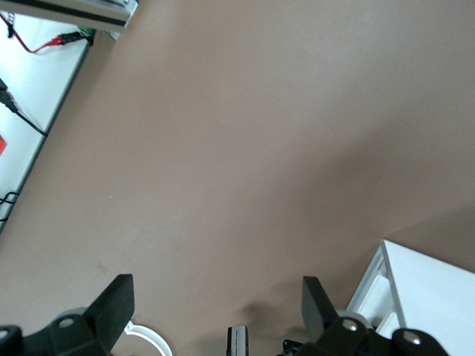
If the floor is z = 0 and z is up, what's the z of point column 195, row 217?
0.000m
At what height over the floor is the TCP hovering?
0.338m
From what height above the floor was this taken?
0.462m
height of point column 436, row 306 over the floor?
0.140m
